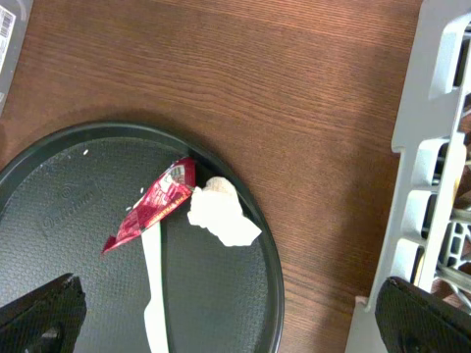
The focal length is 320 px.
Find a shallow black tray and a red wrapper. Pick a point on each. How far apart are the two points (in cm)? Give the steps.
Shallow black tray: at (60, 195), depth: about 36.6 cm
Red wrapper: at (169, 191), depth: about 31.1 cm
Difference in the image plane: about 13.7 cm
Depth difference = 36.6 - 31.1 = 5.5 cm
Total distance = sqrt(difference in the image plane^2 + depth difference^2) = sqrt(13.7^2 + 5.5^2) = 14.8 cm
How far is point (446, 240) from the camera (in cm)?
29.2
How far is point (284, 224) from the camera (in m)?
0.331
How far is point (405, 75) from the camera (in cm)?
32.0
